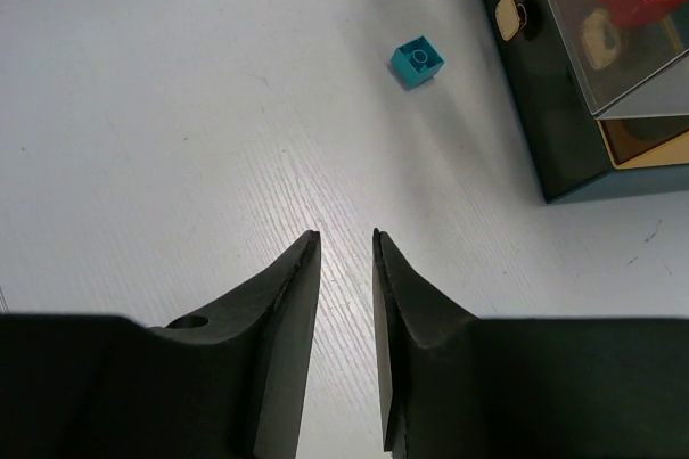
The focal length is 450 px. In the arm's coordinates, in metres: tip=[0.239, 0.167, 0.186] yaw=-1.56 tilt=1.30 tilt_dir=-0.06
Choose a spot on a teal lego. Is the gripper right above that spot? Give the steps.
Teal lego: at (416, 60)
Spot straight below the gripper: (287, 312)
Gap right in the image ≈ 0.088 m
Gap up in the image ≈ 0.209 m
Image right, in the arm's axes = (cos(yaw), sin(yaw)) = (cos(-1.56), sin(-1.56)) = (0.011, -1.000)
Image up, in the arm's axes = (-sin(yaw), cos(yaw)) = (1.000, 0.011)
Move = gap right × image right + gap up × image up = 0.088 × (0.011, -1.000) + 0.209 × (1.000, 0.011) = (0.210, -0.086) m
Target = tip + move = (0.239, 0.167) + (0.210, -0.086) = (0.449, 0.081) m
Length of the move = √(0.210² + (-0.086)²) = 0.227 m
Lined up (within 0.02 m)? 0.227 ≥ 0.02, so no
